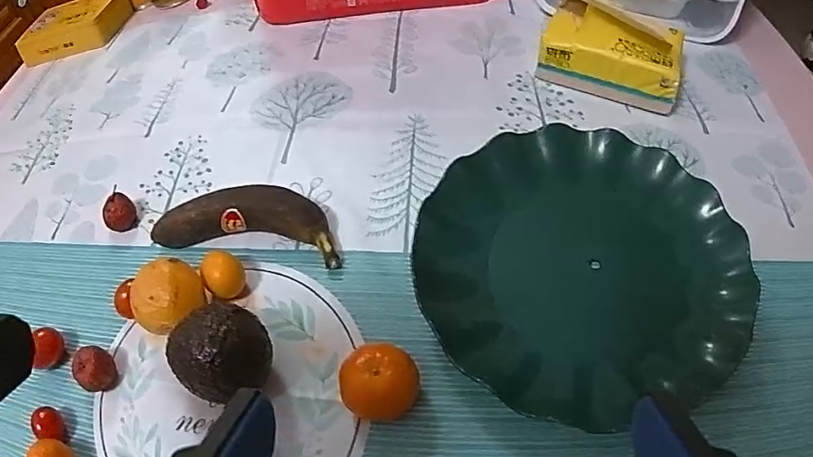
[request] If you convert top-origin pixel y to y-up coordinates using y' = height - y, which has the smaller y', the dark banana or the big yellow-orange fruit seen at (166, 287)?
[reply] the big yellow-orange fruit
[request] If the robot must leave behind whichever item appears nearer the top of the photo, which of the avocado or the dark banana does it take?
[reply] the avocado
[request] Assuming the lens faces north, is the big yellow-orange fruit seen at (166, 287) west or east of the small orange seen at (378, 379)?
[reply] west
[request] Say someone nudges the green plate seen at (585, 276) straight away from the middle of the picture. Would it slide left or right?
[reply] right
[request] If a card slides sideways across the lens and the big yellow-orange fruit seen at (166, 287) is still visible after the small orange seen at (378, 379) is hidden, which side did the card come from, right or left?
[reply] right
